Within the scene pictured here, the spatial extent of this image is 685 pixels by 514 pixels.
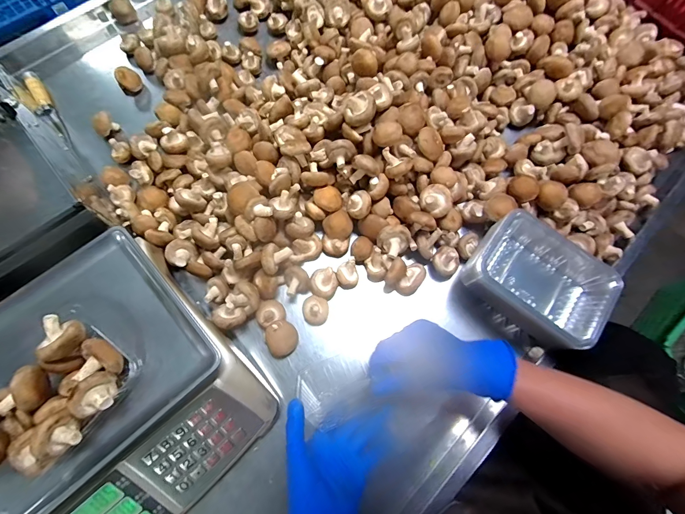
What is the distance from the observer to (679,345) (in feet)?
3.863

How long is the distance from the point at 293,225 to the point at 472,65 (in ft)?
1.603

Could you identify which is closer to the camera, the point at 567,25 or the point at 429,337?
the point at 429,337

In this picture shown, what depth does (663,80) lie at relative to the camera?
699 mm

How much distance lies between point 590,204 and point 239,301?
62.6 centimetres

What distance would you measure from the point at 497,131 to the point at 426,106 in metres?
0.168

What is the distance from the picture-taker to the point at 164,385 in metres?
0.403

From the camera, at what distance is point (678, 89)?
2.291ft

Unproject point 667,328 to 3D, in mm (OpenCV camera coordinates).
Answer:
(1298, 284, 1302)

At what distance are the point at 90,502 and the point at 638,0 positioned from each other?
1.475 m

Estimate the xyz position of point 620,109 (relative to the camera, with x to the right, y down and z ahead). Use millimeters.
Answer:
(529, -280, 619)

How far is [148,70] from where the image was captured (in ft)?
2.290

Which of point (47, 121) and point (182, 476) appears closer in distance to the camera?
point (182, 476)

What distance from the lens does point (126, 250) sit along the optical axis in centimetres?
44.7

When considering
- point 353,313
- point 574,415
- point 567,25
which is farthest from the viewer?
point 353,313

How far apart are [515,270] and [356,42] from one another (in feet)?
1.736

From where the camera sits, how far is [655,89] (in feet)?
2.224

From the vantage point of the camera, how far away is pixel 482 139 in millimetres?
620

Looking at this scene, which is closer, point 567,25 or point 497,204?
point 497,204

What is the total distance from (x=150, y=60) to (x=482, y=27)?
69.8cm

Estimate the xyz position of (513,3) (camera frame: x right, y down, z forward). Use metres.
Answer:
(0.348, -0.517, 0.664)

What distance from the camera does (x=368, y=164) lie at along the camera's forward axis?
50.6 centimetres

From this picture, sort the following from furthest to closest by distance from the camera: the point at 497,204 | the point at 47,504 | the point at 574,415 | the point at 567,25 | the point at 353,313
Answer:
the point at 353,313 → the point at 567,25 → the point at 497,204 → the point at 47,504 → the point at 574,415
